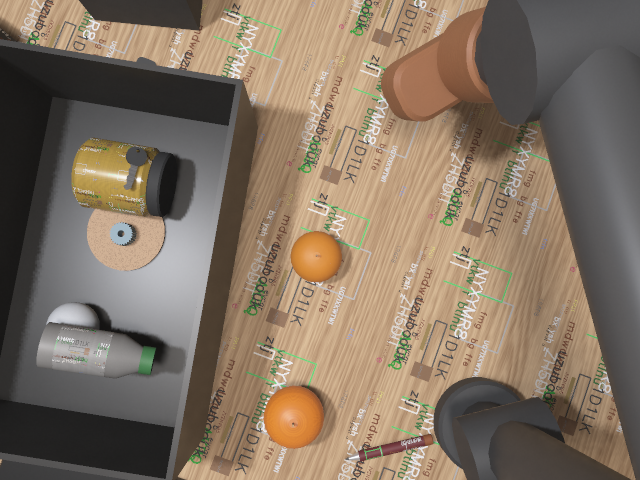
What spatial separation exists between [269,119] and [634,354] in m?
0.531

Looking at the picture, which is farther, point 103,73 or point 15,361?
point 15,361

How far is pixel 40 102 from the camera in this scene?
27.20 inches

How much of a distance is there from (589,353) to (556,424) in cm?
18.4

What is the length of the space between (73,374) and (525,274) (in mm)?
558

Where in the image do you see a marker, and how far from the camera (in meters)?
(392,448), 0.688 meters

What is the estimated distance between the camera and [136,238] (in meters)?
0.704

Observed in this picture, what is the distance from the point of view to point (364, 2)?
0.738m

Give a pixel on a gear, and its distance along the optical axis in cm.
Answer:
(119, 231), 69.0 cm

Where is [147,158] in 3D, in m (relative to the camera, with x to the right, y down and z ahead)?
(-0.189, -0.089, 0.640)

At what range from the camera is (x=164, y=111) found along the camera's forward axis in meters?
0.700

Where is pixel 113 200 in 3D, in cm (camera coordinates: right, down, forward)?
(-22.6, -4.3, 64.1)

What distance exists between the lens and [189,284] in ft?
2.315

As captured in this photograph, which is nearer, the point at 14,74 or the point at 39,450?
the point at 39,450

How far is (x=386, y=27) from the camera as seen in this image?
0.736 m

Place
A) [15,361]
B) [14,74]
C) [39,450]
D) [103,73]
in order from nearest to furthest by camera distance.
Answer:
[39,450]
[103,73]
[14,74]
[15,361]

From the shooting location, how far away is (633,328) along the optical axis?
287 mm

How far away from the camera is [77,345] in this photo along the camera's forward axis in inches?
23.78

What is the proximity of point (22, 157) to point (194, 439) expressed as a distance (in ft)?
1.226
